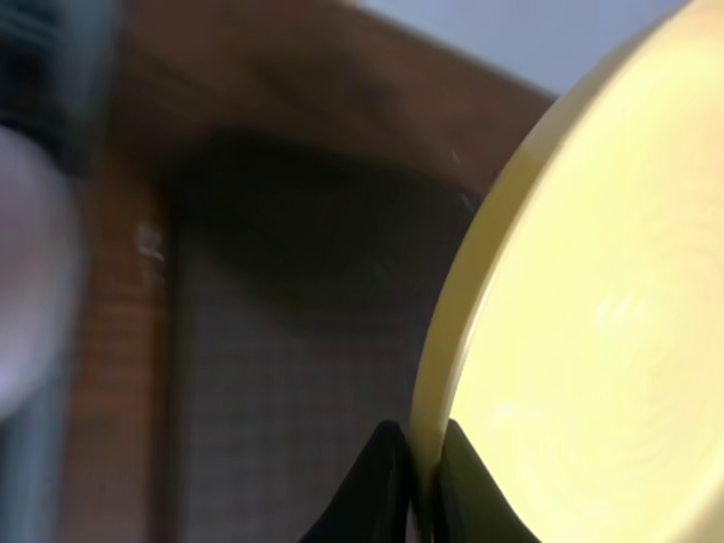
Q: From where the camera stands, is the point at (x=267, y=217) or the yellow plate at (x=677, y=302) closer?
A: The yellow plate at (x=677, y=302) sits closer.
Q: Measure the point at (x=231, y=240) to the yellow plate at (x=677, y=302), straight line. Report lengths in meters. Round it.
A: Around 0.26 meters.
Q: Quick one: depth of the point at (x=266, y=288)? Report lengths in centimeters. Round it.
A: Looks like 33 centimeters.
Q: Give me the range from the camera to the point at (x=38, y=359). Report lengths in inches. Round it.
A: The camera is 7 inches from the point at (x=38, y=359).
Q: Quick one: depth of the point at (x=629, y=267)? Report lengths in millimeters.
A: Around 129 millimeters.
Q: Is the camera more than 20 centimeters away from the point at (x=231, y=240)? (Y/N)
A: Y
